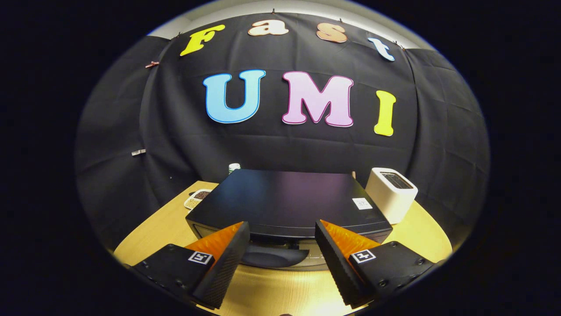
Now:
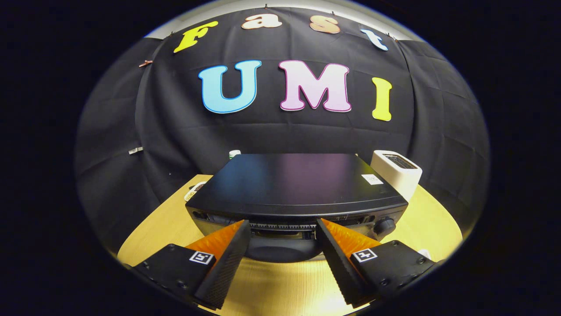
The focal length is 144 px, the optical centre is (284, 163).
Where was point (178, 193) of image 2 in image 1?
[178, 198]
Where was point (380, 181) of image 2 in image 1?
[369, 206]
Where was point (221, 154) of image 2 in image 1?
[222, 164]
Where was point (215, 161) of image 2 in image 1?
[216, 169]
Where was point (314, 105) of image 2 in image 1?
[316, 119]
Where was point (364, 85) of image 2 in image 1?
[368, 99]
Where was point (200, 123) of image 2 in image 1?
[202, 131]
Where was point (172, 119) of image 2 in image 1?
[175, 124]
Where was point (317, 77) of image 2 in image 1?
[320, 90]
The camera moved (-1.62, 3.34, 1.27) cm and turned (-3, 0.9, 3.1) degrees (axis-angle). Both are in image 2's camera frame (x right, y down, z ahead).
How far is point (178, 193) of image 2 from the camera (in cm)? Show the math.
Match in image 1: (178, 198)
Lens distortion: too large to triangulate
Estimated depth ≈ 50.8 cm
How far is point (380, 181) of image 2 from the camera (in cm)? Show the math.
Match in image 1: (369, 206)
Lens distortion: too large to triangulate
Estimated depth ≈ 21.1 cm
